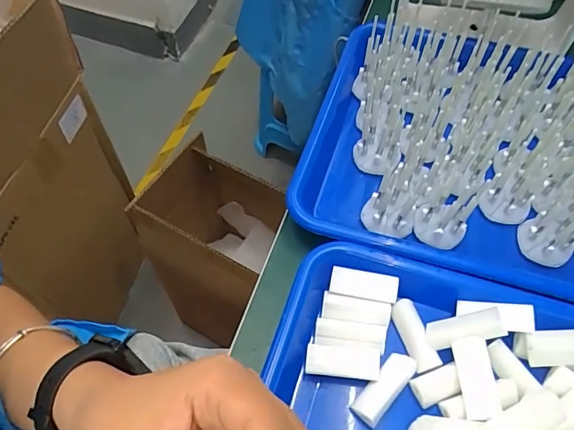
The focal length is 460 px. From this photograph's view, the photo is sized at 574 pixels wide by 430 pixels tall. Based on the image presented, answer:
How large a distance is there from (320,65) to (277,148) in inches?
16.90

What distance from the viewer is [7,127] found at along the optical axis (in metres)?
0.625

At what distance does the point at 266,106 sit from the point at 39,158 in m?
0.623

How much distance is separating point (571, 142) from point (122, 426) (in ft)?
1.230

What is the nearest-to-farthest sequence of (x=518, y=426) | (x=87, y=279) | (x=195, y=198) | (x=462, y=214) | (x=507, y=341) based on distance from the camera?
(x=518, y=426)
(x=507, y=341)
(x=462, y=214)
(x=87, y=279)
(x=195, y=198)

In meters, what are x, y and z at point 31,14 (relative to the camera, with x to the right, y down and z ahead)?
(-0.341, -0.268, 0.611)

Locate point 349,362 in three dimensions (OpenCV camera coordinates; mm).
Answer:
(39, 92, 283)

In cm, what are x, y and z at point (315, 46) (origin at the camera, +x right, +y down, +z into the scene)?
(5.5, -32.9, 88.6)

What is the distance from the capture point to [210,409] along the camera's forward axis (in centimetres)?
16.9

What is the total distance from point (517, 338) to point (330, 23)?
0.685 meters

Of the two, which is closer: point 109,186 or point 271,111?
point 109,186

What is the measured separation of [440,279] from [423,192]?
74 mm

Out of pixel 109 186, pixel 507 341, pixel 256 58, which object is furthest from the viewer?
pixel 256 58

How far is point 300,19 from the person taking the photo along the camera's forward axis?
874mm

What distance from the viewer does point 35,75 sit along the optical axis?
0.645 meters

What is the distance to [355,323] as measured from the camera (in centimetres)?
29.6

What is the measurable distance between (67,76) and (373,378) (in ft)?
2.169

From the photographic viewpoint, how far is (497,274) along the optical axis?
306mm

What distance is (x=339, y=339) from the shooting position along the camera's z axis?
0.292 m

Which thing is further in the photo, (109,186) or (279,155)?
(279,155)

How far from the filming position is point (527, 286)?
0.302 meters

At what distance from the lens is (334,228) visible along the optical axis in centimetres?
32.4

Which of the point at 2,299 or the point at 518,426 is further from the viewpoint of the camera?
the point at 2,299
